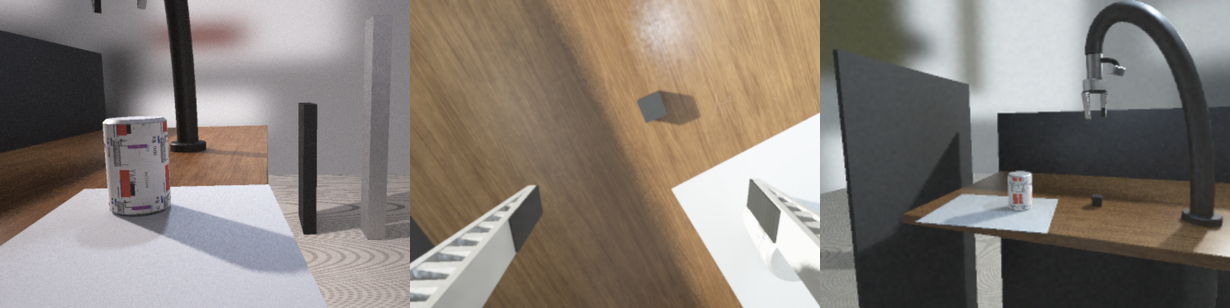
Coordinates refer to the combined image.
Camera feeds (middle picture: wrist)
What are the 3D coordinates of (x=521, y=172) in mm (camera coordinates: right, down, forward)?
(-144, 30, 454)

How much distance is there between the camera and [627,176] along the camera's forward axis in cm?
42.9

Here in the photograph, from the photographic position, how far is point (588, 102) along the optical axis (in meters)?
0.404

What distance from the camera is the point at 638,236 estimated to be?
1.501ft

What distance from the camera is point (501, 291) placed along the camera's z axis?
0.536 m

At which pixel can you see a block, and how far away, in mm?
[652,106], 360 mm

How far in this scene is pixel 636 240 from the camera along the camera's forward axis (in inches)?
18.12

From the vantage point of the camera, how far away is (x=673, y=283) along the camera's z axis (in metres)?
0.475

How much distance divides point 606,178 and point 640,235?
11.4 cm

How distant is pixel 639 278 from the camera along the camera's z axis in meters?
0.482

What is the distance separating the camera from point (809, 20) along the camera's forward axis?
0.326 m

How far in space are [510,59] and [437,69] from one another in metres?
0.109

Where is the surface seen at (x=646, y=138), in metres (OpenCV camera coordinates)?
(0.048, -0.022, 0.406)
